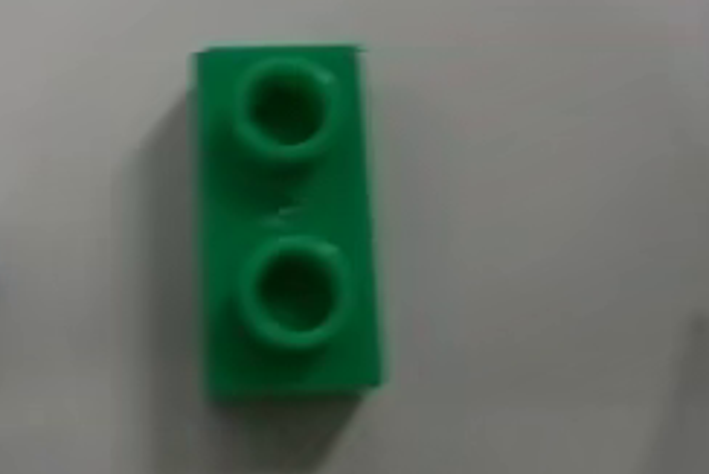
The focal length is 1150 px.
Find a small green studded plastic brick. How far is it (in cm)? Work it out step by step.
Position in the image: (280, 126)
Edge pixels: (280, 48), (295, 393)
Size in the image = √((295 - 280)² + (393 - 48)²) = 345 px
Actual size ≈ 3.2 cm
Depth = focal length · actual size / size in the image = 1150 · 3.2 / 345 = 10.7 cm
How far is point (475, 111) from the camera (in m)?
0.113
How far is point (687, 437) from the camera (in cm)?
10.6
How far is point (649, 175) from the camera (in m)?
0.112
